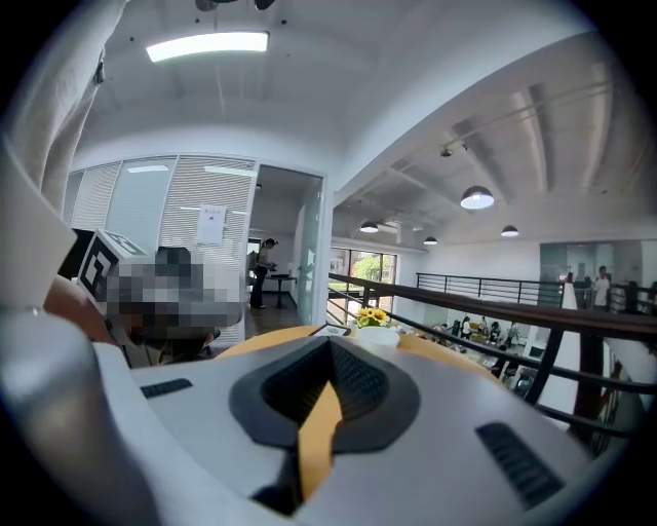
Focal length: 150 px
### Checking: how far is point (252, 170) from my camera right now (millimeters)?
~1589 mm.

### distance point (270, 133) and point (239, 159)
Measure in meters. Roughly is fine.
~0.57 m.

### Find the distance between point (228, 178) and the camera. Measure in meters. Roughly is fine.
~1.50 m.

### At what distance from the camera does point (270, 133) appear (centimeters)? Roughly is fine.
~161 cm.

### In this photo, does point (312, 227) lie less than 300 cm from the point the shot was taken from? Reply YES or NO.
YES.

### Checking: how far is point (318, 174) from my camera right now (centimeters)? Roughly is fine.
~184 cm.

